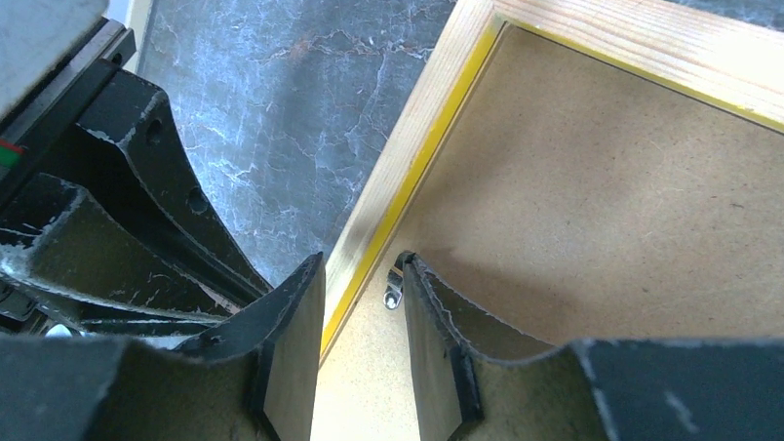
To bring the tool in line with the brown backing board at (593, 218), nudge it right.
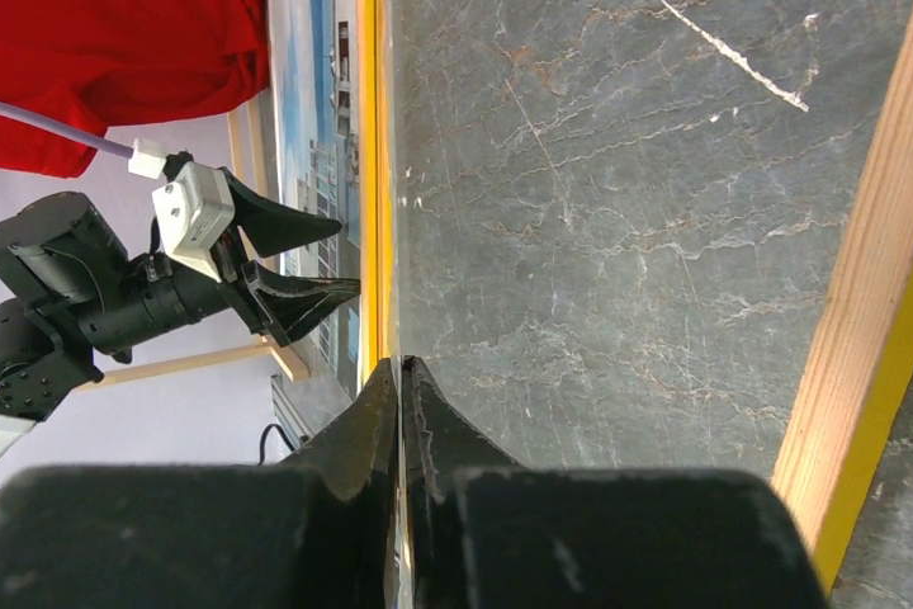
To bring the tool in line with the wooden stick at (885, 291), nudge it right.
